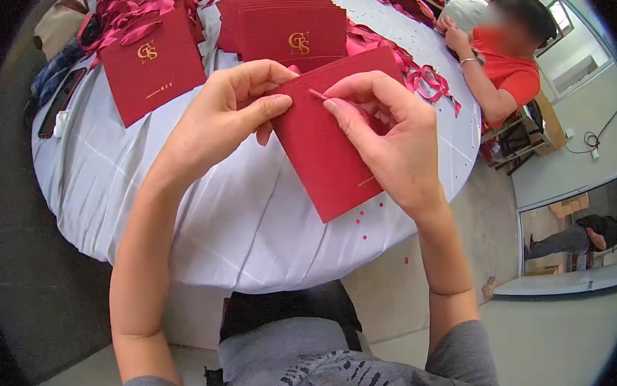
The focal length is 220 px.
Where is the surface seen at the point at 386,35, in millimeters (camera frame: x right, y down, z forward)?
(191, -395, 419)

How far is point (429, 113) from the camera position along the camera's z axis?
4.73 inches

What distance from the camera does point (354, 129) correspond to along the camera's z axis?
0.494 ft

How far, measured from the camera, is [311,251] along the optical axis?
24.0 centimetres

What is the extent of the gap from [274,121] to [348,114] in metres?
0.068

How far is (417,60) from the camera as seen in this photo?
432mm

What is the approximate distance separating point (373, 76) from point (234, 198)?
184mm

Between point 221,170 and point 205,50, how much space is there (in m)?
0.229

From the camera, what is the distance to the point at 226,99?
0.448 feet

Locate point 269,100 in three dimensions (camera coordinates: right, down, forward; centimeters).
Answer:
(-3.0, -7.2, 16.0)

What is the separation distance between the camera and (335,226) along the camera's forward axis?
255mm

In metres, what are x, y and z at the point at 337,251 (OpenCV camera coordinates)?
(0.033, 0.068, 0.248)

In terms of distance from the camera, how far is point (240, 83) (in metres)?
0.141

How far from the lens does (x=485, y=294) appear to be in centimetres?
126.0

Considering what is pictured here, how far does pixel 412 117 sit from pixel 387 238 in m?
0.185

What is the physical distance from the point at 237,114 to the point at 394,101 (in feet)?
0.344

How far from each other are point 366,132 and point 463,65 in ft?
2.051

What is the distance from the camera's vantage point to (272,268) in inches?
8.84
